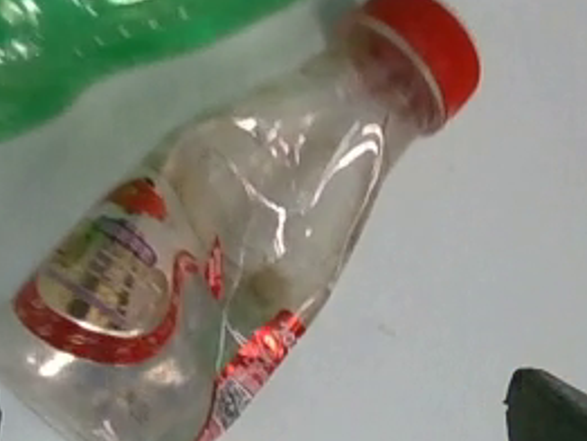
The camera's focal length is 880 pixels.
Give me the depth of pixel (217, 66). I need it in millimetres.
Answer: 251 mm.
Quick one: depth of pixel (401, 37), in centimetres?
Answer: 23.3 cm.
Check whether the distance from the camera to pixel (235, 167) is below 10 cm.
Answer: No.
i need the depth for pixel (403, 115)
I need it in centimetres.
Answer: 24.0 cm.
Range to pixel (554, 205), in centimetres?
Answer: 29.6 cm.
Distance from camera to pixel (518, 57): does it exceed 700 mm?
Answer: No.
